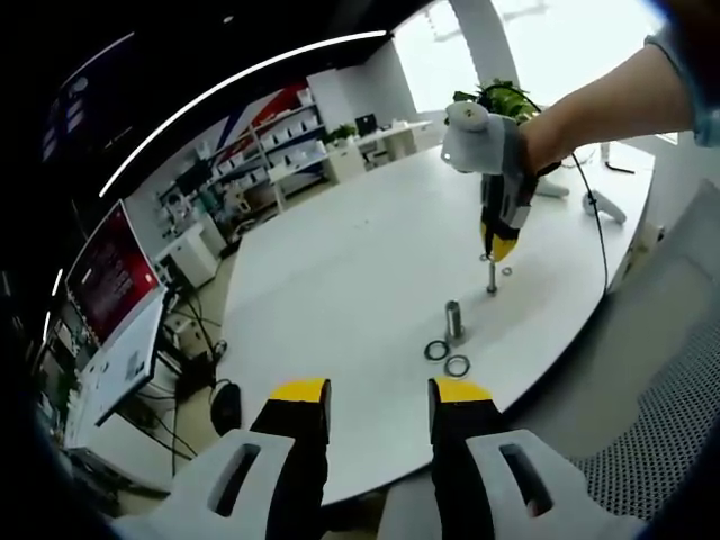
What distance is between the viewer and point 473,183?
0.71m

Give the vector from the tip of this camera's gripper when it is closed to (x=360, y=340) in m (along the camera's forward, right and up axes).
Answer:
(0.252, -0.019, -0.056)

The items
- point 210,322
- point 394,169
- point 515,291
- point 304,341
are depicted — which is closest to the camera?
point 515,291

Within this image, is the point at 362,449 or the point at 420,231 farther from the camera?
the point at 420,231

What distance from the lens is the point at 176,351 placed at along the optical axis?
53.9cm

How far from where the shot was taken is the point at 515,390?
0.23m

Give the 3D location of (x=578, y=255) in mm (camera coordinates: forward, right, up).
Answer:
(336, 399, 37)

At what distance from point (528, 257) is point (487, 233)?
16.2cm

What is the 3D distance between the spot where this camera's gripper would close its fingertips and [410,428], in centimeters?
18.8

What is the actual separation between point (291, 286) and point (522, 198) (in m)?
0.52

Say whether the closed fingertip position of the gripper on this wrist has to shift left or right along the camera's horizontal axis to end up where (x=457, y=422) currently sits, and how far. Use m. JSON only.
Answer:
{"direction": "right", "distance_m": 0.032}

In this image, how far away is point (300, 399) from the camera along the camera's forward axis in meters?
0.08

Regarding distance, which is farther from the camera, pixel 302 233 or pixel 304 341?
pixel 302 233

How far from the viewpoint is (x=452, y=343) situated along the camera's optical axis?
1.040 feet

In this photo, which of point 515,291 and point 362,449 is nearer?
point 362,449

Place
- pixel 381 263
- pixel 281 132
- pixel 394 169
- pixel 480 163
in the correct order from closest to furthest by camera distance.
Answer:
pixel 480 163 → pixel 381 263 → pixel 394 169 → pixel 281 132

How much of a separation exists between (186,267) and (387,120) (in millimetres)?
4452

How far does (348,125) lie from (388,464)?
11.367 feet

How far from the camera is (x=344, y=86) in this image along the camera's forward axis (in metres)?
3.75

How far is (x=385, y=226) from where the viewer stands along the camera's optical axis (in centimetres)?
64.7

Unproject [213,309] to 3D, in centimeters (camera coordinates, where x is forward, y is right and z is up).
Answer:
(230.7, -187.7, -41.1)

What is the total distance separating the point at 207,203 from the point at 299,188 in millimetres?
1892

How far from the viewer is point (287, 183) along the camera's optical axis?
4.40 metres

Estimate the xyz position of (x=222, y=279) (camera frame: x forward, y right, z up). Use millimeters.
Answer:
(2871, -2136, -68)

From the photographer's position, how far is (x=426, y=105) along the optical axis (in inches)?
117.00

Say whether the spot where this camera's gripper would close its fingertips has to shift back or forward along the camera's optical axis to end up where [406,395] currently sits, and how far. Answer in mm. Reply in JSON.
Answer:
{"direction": "forward", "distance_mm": 157}

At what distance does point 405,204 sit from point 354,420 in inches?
24.58
